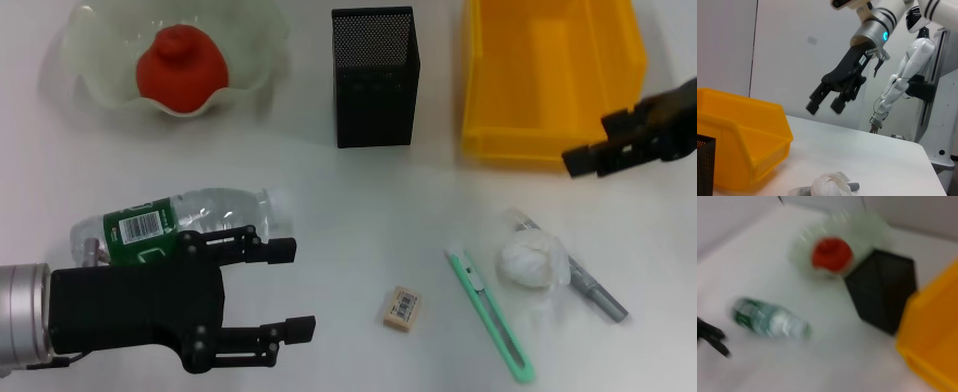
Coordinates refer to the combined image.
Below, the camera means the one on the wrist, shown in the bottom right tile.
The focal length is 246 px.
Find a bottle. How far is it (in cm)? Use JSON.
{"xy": [770, 320], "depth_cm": 41.1}
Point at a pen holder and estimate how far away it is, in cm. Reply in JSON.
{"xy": [883, 290], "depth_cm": 31.6}
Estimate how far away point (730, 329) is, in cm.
50.1
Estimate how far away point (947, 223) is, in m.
0.47
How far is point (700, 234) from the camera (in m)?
0.79
